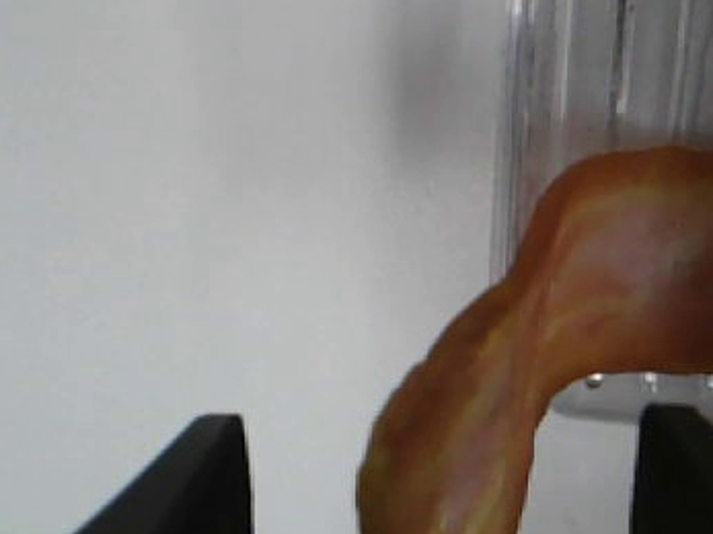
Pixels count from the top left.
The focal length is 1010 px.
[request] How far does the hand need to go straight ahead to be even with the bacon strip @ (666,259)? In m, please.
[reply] 0.064 m or so.
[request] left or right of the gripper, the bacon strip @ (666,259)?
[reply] Right, I think.
